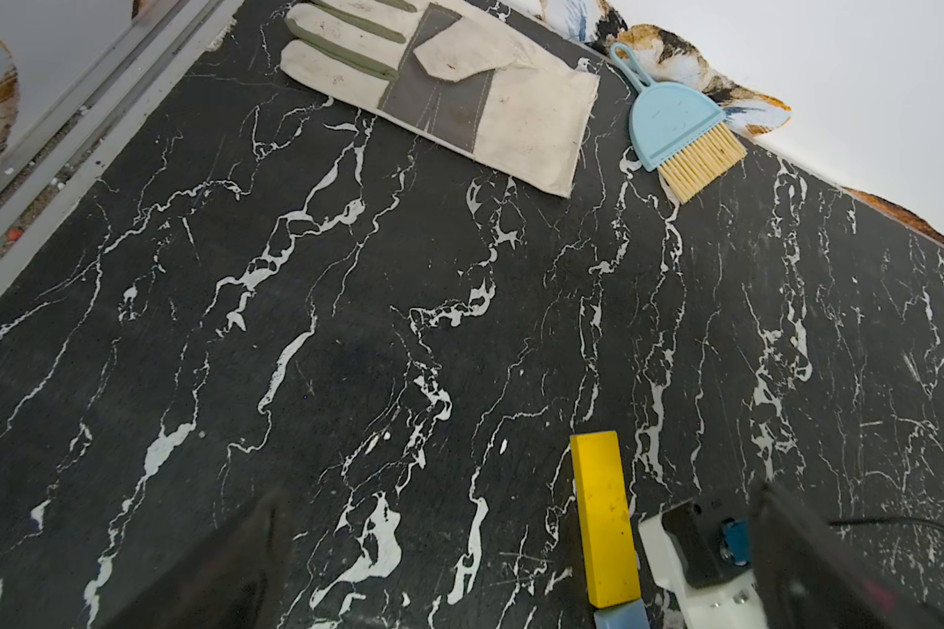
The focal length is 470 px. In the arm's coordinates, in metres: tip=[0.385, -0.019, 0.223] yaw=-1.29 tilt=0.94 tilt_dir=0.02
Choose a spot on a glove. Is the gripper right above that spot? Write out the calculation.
Glove: at (448, 62)
Where the gripper would land: (404, 482)
Offset right in the picture ≈ 0.004 m
Offset up in the picture ≈ 0.294 m
Picture right, in the arm's axes = (cos(yaw), sin(yaw)) = (cos(-1.29), sin(-1.29)) = (0.277, -0.961)
Picture up, in the arm's axes = (-sin(yaw), cos(yaw)) = (0.961, 0.277)
Move = offset right × picture right + offset up × picture up = 0.004 × (0.277, -0.961) + 0.294 × (0.961, 0.277) = (0.284, 0.078) m
Goal = tip + move = (0.385, -0.019) + (0.284, 0.078) = (0.669, 0.059) m
Length of the move = √(0.284² + 0.078²) = 0.295 m
Lined up (within 0.02 m)? 0.295 ≥ 0.02, so no
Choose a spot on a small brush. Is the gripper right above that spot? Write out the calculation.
Small brush: at (679, 126)
Where the gripper would land: (404, 482)
Offset right in the picture ≈ 0.225 m
Offset up in the picture ≈ 0.286 m
Picture right, in the arm's axes = (cos(yaw), sin(yaw)) = (cos(-1.29), sin(-1.29)) = (0.277, -0.961)
Picture up, in the arm's axes = (-sin(yaw), cos(yaw)) = (0.961, 0.277)
Move = offset right × picture right + offset up × picture up = 0.225 × (0.277, -0.961) + 0.286 × (0.961, 0.277) = (0.337, -0.137) m
Goal = tip + move = (0.385, -0.019) + (0.337, -0.137) = (0.722, -0.156) m
Length of the move = √(0.337² + (-0.137)²) = 0.364 m
Lined up (within 0.02 m)? 0.364 ≥ 0.02, so no
